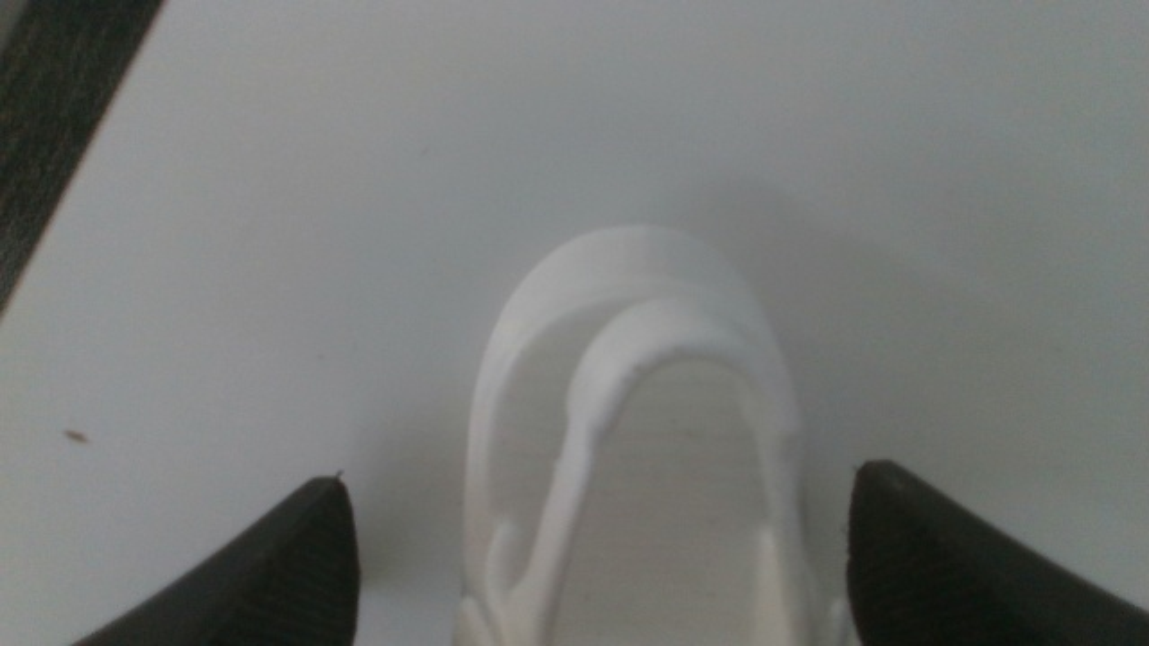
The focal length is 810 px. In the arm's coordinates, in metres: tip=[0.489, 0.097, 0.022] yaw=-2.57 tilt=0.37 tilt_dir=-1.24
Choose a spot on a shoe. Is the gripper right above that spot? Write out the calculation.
Shoe: pixel (629, 451)
Going straight down, the gripper lands at: (596, 496)
Gap right in the picture ≈ 0.006 m
Gap up in the picture ≈ 0.007 m
Picture right, in the arm's axes = (cos(yaw), sin(yaw)) = (cos(-2.57), sin(-2.57)) = (-0.841, -0.541)
Picture up, in the arm's axes = (-sin(yaw), cos(yaw)) = (0.541, -0.841)
Move = gap right × picture right + gap up × picture up = 0.006 × (-0.841, -0.541) + 0.007 × (0.541, -0.841) = (-0.001, -0.009) m
Goal = tip + move = (0.489, 0.097) + (-0.001, -0.009) = (0.488, 0.088) m
Length of the move = √((-0.001)² + (-0.009)²) = 0.009 m
Lined up (within 0.02 m)? 0.009 < 0.02, so yes
